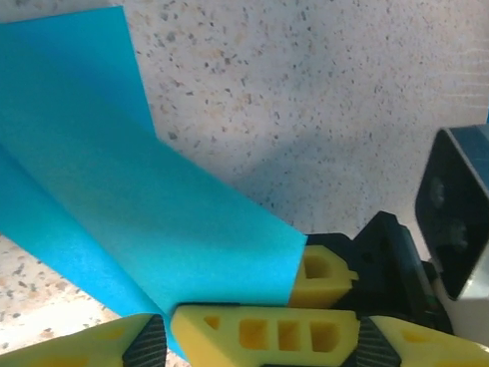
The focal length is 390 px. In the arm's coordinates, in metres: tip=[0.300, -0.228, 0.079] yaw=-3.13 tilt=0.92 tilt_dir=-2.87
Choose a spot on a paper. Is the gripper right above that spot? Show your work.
Paper: at (97, 211)
Spot straight below the gripper: (141, 273)
Gap right in the picture: about -0.010 m
Gap up in the picture: about 0.022 m
Picture right, in the arm's axes = (cos(yaw), sin(yaw)) = (cos(-3.13), sin(-3.13)) = (-1.000, -0.012)
Picture up, in the arm's axes = (-sin(yaw), cos(yaw)) = (0.012, -1.000)
Move = gap right * picture right + gap up * picture up = -0.010 * (-1.000, -0.012) + 0.022 * (0.012, -1.000) = (0.010, -0.022) m
Target = tip + move = (0.300, -0.228) + (0.010, -0.022) = (0.310, -0.250) m
Distance to move = sqrt(0.010^2 + (-0.022)^2) = 0.024 m
Lined up (within 0.02 m)? 0.024 >= 0.02, so no
